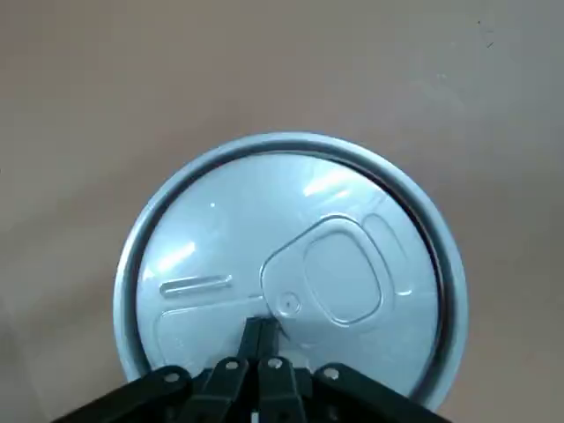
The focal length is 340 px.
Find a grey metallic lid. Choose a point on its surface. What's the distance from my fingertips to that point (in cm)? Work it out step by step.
Where the fingertips would meet: pixel (264, 332), depth ≈ 15.6 cm
Grey metallic lid: pixel (288, 235), depth ≈ 16.2 cm
Forward = object depth - fingertip depth = 16.2 - 15.6 = 0.6 cm
Right of the fingertips ≈ 1.1 cm
Down from the fingertips ≈ -4.4 cm
Straight-line distance = sqrt(forward^2 + right^2 + down^2) = sqrt(0.6^2 + 1.1^2 + (-4.4)^2) = 4.6 cm
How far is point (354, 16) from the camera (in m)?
0.375
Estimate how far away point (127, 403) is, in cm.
9.1
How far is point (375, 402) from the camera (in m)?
0.087
